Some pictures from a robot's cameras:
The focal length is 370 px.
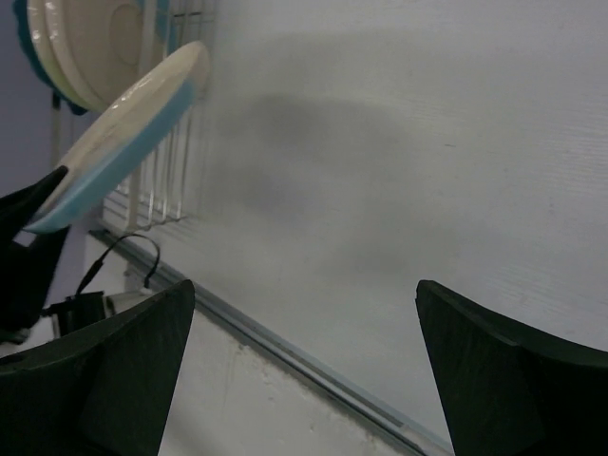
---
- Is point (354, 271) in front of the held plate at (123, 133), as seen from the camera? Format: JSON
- {"result": false}
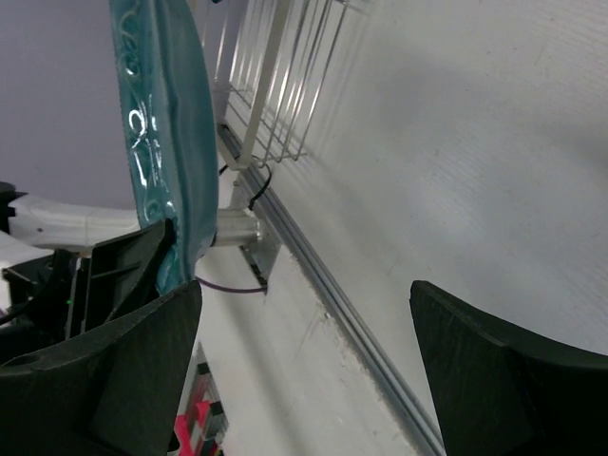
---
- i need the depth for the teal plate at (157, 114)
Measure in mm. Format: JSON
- {"result_mm": 218}
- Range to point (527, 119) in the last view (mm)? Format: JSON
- {"result_mm": 273}
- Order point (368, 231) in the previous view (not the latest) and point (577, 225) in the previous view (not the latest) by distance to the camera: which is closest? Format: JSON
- {"result": "point (577, 225) in the previous view (not the latest)"}
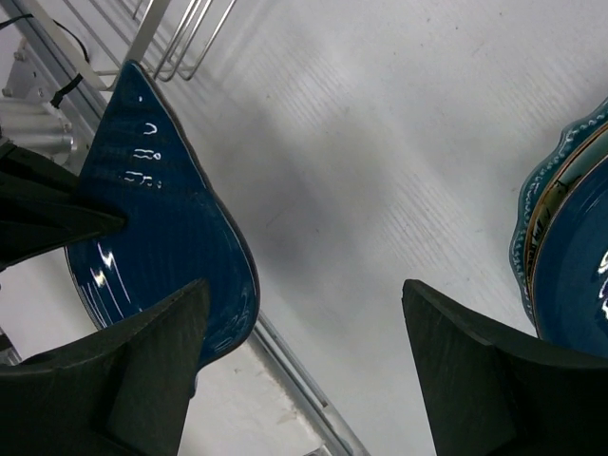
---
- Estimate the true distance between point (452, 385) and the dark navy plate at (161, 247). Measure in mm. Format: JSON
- {"result_mm": 201}
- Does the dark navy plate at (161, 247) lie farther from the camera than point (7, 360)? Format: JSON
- {"result": false}
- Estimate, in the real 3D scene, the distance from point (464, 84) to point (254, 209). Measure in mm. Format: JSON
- {"result_mm": 216}
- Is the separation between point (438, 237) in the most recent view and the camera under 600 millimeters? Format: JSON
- {"result": true}
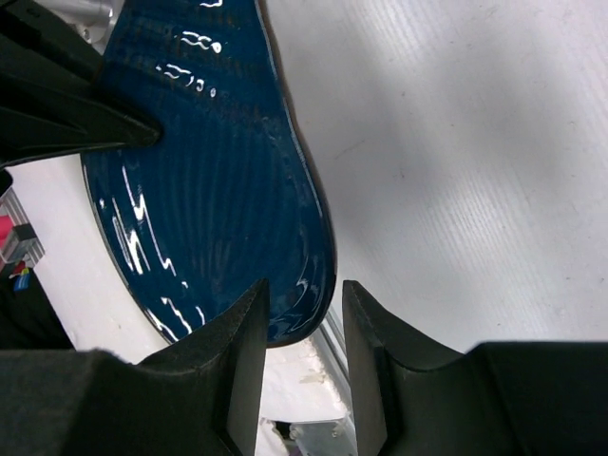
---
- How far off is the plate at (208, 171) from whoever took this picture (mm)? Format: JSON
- {"result_mm": 173}
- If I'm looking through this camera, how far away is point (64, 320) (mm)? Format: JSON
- {"result_mm": 723}
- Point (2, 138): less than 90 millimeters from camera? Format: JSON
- {"result": false}
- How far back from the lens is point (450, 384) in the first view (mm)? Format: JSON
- {"result_mm": 114}
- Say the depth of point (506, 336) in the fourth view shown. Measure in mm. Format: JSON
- {"result_mm": 259}
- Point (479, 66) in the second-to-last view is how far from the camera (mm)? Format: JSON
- {"result_mm": 260}
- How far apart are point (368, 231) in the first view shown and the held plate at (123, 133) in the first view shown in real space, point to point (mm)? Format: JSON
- {"result_mm": 242}
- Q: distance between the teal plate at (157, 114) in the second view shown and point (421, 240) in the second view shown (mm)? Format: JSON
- {"result_mm": 256}
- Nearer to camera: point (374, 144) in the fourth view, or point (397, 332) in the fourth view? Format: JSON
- {"result": "point (397, 332) in the fourth view"}
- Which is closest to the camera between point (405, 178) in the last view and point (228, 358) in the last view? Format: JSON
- {"result": "point (228, 358) in the last view"}
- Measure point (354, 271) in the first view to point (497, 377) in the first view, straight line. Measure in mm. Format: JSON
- {"result_mm": 319}
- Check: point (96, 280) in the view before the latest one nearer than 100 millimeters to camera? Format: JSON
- {"result": false}
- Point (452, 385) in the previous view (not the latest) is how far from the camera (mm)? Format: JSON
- {"result_mm": 97}
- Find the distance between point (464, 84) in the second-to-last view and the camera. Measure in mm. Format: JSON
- {"result_mm": 267}
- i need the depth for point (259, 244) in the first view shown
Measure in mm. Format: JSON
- {"result_mm": 496}
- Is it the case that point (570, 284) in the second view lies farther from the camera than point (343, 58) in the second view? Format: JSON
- {"result": false}
